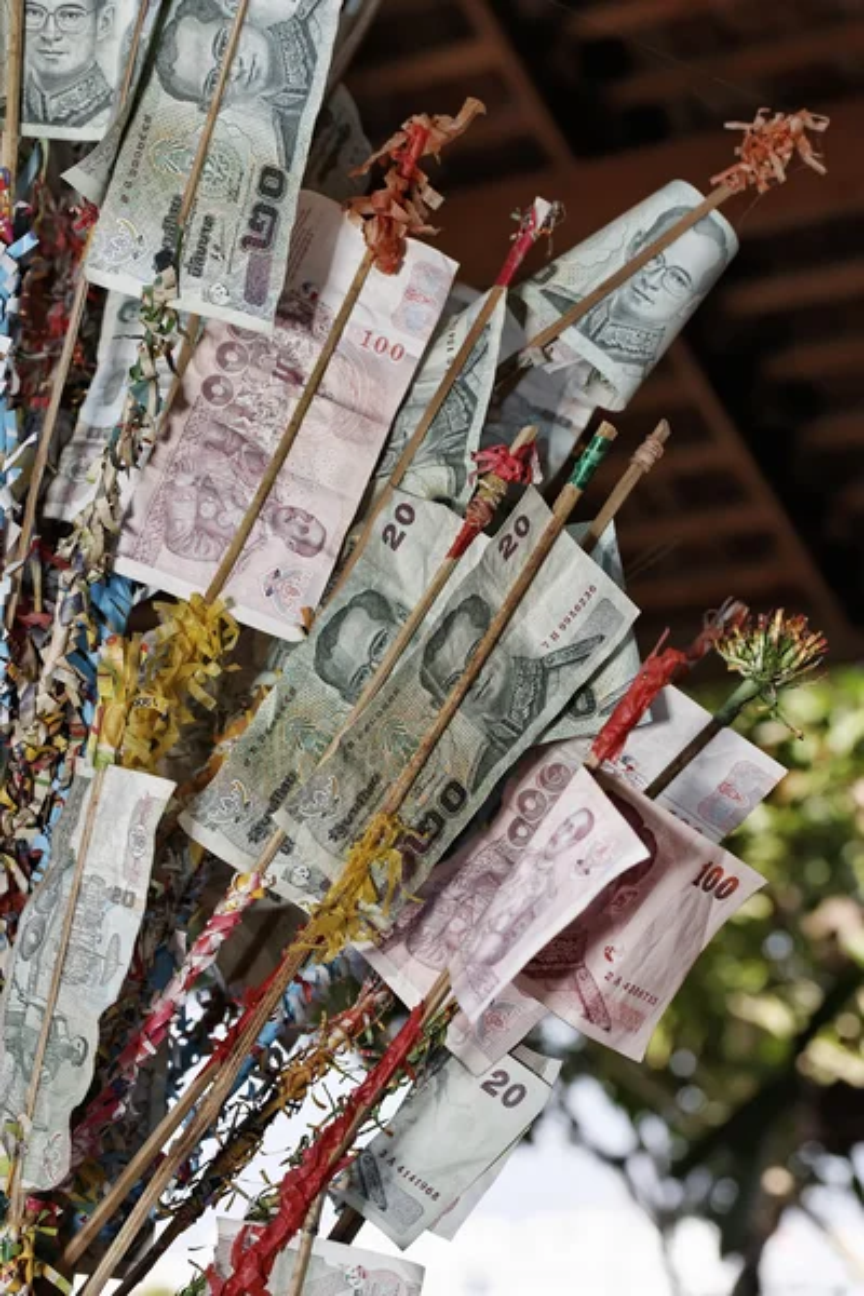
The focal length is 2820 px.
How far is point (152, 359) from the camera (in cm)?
98.8
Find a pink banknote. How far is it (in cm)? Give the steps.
Position in the image: (260, 413)
Endpoints: (186, 595), (411, 240)
Size in the image = √((411 - 186)² + (595 - 240)²) = 420 px
True size ≈ 15.1 cm
Distance = focal length · true size / size in the image = 2820 · 15.1 / 420 = 101.4 cm
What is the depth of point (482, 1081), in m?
1.014
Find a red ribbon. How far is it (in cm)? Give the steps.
Position in the image: (662, 679)
Endpoints: (592, 754), (735, 599)
Size in the image = √((735 - 592)² + (754 - 599)²) = 211 px
True size ≈ 7.1 cm
Distance = focal length · true size / size in the image = 2820 · 7.1 / 211 = 94.9 cm
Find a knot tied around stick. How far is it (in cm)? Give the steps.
Position in the image: (407, 184)
Endpoints: (372, 253), (465, 100)
Size in the image = √((465 - 372)² + (253 - 100)²) = 179 px
True size ≈ 6.4 cm
Distance = focal length · true size / size in the image = 2820 · 6.4 / 179 = 100.8 cm
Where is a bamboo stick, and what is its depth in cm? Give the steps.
Position in the image: (297, 955)
Endpoints: (89, 1292), (614, 430)
Size in the image = √((614 - 89)² + (1292 - 430)²) = 1009 px
True size ≈ 34.8 cm
Distance = focal length · true size / size in the image = 2820 · 34.8 / 1009 = 97.3 cm
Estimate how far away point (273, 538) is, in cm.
100.3
